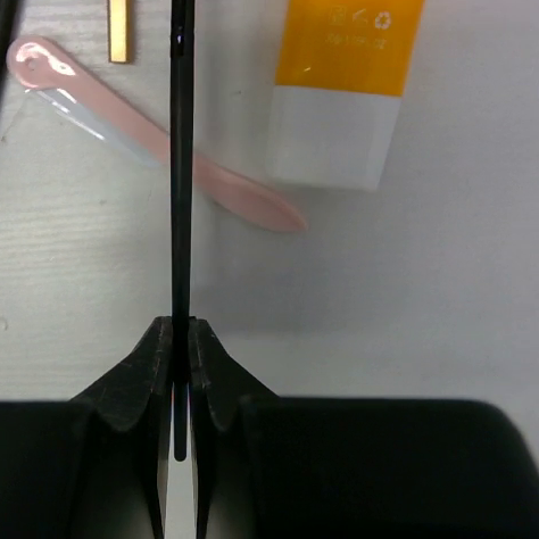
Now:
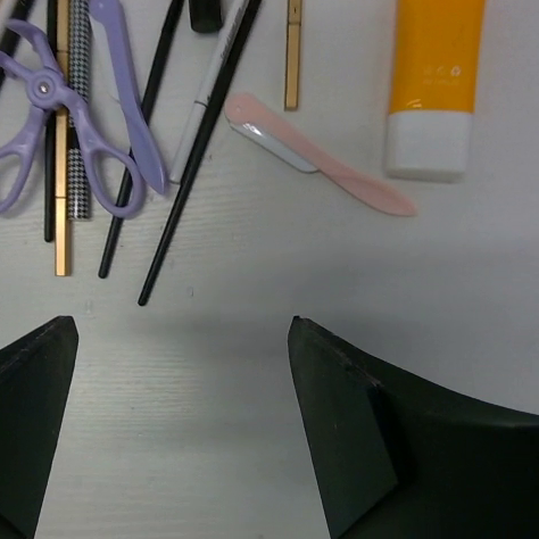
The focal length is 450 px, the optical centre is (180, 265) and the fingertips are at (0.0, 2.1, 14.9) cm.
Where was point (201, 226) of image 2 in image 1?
[6, 241]
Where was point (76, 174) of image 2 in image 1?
out of view
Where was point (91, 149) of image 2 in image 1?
out of view
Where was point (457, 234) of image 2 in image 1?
[358, 254]
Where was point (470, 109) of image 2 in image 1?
[397, 91]
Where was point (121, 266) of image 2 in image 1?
out of view
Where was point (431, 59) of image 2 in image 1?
out of view
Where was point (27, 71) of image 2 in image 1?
out of view
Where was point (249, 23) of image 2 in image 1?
out of view
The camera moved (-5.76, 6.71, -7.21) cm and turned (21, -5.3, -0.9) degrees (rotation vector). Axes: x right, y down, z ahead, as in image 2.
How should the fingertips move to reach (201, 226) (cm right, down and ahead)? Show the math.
In image 1: (6, 241)
Lens distortion: small
Without the rotation = (6, 241) rotated by (-21, 5.3, 0.9) degrees = (45, 406)
Parallax in y = 406 - 226 = 180 px
Pixels from centre = 406 - 265 = 141 px
Depth = (focal length * move down - pixels from centre * move ahead) / parallax = (450 * 6.71 - 141 * (-7.21)) / 180 = (3019.5 - (-1016.61)) / 180 = 4036.11 / 180 = 22.4 cm
Right of the camera = (x - centre x) * depth / focal length = (201 - 180) * 22.4 / 450 = 1.0 cm
Down from the camera = (y - centre y) * depth / focal length = (226 - 265) * 22.4 / 450 = -1.9 cm
From the fingertips = (right, down, depth) - fingertips = (1.0, -1.9, 22.4) - (0.0, 2.1, 14.9) = (1.0, -4.0, 7.5) cm
Is that point where the fingertips would close? no
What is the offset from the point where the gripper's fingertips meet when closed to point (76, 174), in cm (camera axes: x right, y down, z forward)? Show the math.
In image 1: out of view, so can't triangulate
Estimated depth: about 22.2 cm
Right of the camera = (x - centre x) * depth / focal length = (76 - 180) * 22.2 / 450 = -5.1 cm
Down from the camera = (y - centre y) * depth / focal length = (174 - 265) * 22.2 / 450 = -4.5 cm
From the fingertips = (right, down, depth) - fingertips = (-5.1, -4.5, 22.2) - (0.0, 2.1, 14.9) = (-5.1, -6.6, 7.3) cm
Is that point where the fingertips would close? no
